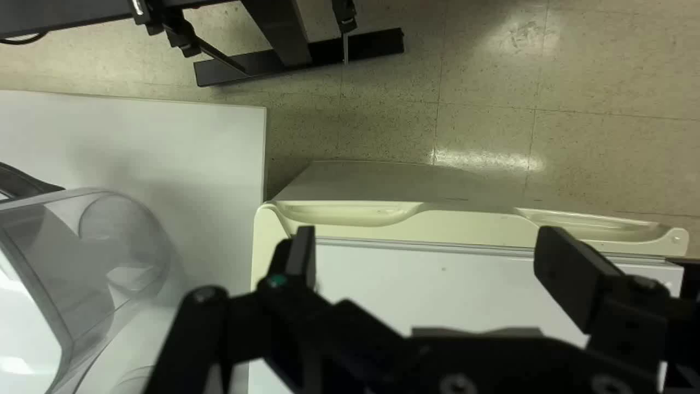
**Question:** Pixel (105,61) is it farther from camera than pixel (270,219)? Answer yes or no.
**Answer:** Yes.

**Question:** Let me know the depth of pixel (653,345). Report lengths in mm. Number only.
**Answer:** 85

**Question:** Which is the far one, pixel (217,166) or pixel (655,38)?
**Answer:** pixel (655,38)

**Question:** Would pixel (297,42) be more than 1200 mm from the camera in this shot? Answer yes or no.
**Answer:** No.

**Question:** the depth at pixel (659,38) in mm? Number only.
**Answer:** 1235

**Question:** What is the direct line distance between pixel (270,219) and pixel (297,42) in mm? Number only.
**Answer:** 563

